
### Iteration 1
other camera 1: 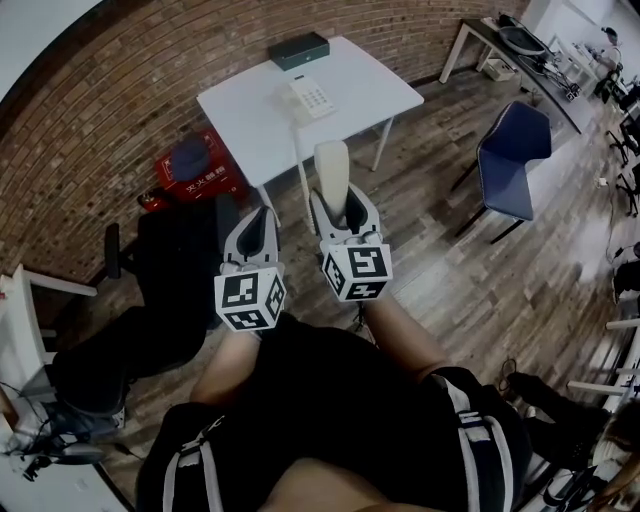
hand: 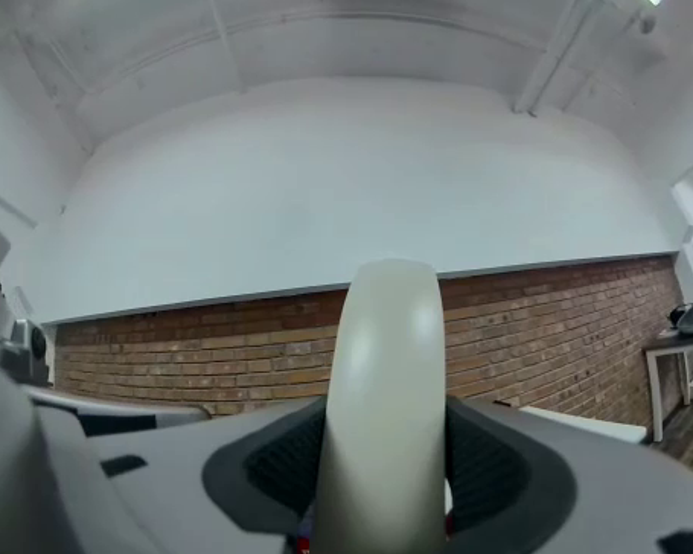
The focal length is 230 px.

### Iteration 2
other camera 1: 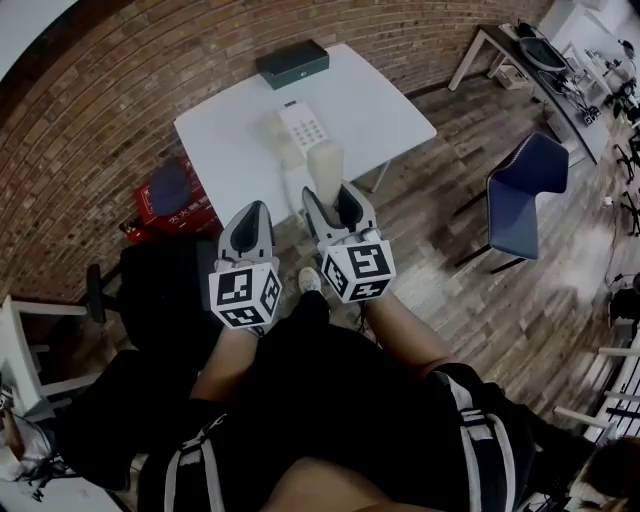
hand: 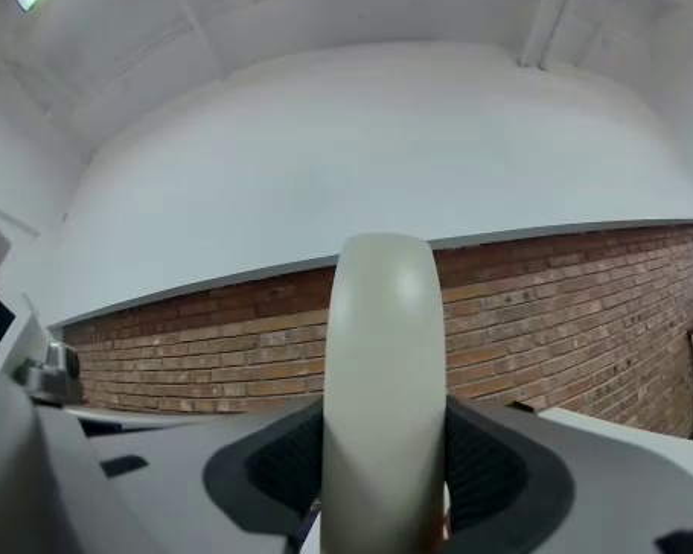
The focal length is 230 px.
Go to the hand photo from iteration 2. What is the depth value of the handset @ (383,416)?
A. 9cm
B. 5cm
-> A. 9cm
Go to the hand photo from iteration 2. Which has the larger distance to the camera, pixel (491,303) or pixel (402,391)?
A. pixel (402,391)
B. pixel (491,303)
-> B. pixel (491,303)
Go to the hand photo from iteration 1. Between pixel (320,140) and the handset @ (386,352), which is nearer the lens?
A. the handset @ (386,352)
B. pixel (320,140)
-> A. the handset @ (386,352)
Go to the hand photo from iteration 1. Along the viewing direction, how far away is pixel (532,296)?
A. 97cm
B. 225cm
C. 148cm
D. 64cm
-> A. 97cm
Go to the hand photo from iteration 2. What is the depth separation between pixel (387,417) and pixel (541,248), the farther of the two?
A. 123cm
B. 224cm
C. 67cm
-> C. 67cm
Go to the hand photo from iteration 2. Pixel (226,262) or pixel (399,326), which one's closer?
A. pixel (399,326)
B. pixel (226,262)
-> A. pixel (399,326)
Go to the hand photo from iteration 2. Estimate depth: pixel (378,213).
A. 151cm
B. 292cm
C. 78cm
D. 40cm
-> C. 78cm
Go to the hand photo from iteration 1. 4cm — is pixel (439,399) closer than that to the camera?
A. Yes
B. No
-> B. No
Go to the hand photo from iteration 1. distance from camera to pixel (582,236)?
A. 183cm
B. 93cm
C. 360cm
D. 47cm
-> B. 93cm
